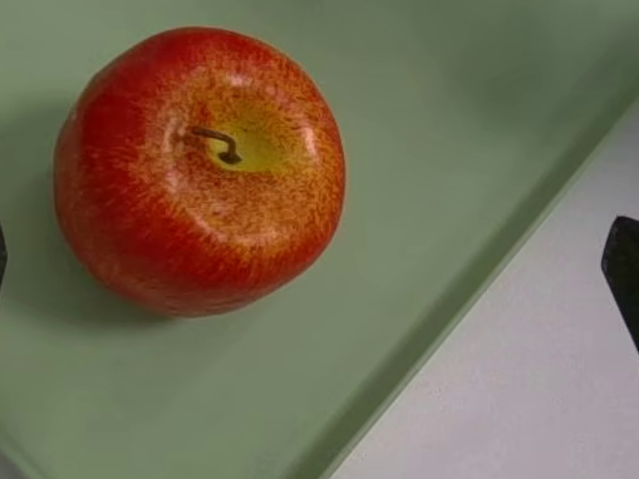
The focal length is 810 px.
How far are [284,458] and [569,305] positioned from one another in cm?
13.6

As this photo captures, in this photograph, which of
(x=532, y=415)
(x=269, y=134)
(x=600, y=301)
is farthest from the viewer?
(x=600, y=301)

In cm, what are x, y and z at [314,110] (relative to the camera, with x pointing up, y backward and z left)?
(3.4, -21.9, 0.2)

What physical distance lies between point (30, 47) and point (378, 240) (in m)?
0.136

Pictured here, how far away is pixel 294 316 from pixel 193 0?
118mm

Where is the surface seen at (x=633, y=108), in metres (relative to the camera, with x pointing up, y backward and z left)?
(0.055, -0.356, -0.131)

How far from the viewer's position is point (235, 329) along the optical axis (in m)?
0.263

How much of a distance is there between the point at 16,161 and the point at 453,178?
161mm

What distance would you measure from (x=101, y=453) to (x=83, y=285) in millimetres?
51

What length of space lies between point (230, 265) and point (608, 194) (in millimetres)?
207

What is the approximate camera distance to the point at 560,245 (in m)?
0.333

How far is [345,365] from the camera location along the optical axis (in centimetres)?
27.6

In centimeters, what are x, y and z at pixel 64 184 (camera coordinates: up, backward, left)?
(1.4, -20.6, 6.6)

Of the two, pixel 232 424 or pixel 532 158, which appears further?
pixel 532 158

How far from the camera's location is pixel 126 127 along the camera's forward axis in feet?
0.634

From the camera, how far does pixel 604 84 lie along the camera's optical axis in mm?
364

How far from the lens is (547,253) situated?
0.329m

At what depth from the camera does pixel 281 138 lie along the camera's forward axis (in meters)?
0.213

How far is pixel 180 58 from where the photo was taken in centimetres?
20.4

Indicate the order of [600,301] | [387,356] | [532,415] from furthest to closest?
1. [600,301]
2. [532,415]
3. [387,356]

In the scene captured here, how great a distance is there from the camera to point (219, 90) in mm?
206

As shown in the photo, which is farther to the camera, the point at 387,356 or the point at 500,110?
the point at 500,110

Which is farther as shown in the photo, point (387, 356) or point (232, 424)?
point (387, 356)
